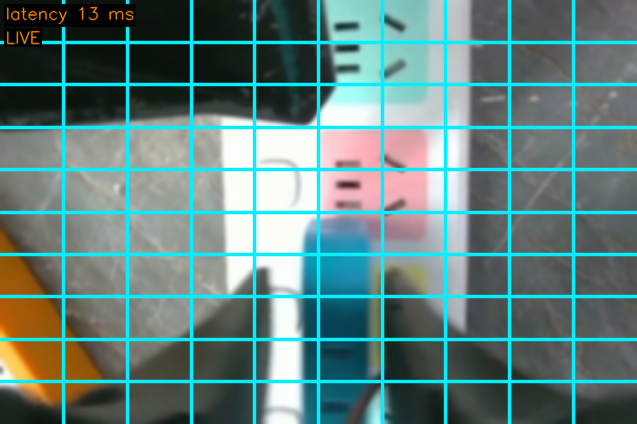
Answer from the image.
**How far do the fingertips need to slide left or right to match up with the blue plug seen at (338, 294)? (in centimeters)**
0.3 right

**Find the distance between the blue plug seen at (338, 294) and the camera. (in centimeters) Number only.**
14.9

